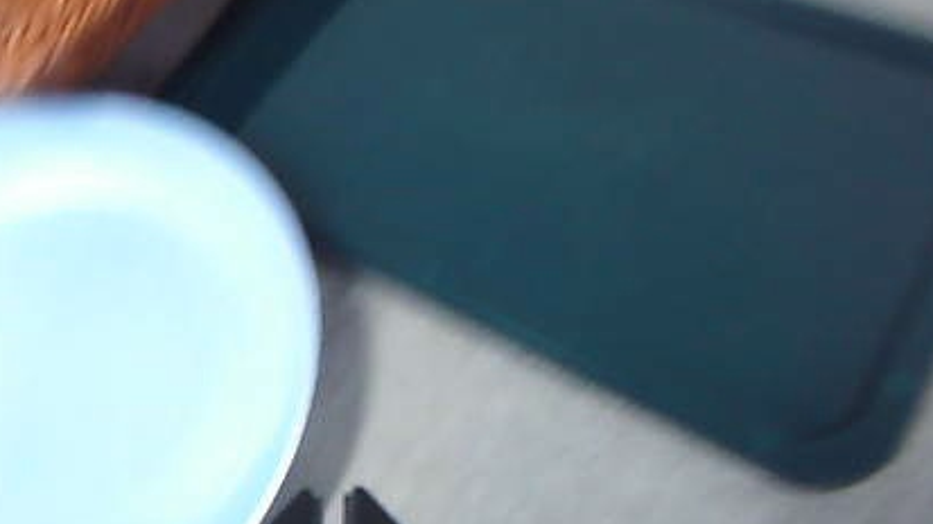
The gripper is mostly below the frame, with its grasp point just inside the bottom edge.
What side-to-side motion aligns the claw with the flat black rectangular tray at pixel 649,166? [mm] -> I need to move sideways to line up with the flat black rectangular tray at pixel 649,166, and the move is 105 mm right.
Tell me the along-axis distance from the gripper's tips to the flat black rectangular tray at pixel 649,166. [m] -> Measured along the approach axis, the fingertips are short of the flat black rectangular tray at pixel 649,166 by 0.222 m.
